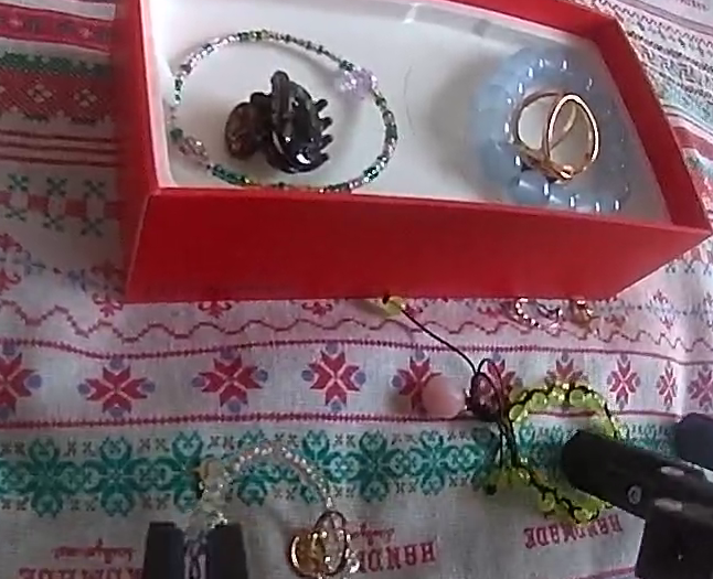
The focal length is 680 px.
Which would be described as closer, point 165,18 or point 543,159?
point 165,18

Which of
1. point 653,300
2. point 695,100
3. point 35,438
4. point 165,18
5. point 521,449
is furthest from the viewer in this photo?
point 695,100

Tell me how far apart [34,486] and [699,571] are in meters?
0.16

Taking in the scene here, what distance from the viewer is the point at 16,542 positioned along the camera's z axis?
0.14 metres

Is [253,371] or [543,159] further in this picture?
[543,159]

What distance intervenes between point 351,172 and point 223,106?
0.04 m

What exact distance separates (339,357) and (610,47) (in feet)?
0.54

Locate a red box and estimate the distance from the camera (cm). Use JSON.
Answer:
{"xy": [395, 256], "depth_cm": 18.3}

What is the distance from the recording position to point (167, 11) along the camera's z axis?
175 millimetres

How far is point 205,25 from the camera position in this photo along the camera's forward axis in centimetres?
18.0

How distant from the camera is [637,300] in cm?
25.8

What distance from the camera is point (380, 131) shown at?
0.613ft

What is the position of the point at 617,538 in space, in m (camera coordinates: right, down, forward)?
(0.089, 0.076, 0.202)

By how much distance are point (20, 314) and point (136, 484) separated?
0.05 m

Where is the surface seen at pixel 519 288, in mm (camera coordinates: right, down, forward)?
(54, -1, 222)

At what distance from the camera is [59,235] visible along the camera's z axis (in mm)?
175

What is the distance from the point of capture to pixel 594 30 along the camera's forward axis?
0.24 meters

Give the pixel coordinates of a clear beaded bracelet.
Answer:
[330,524]

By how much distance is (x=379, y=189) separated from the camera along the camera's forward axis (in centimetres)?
17.8
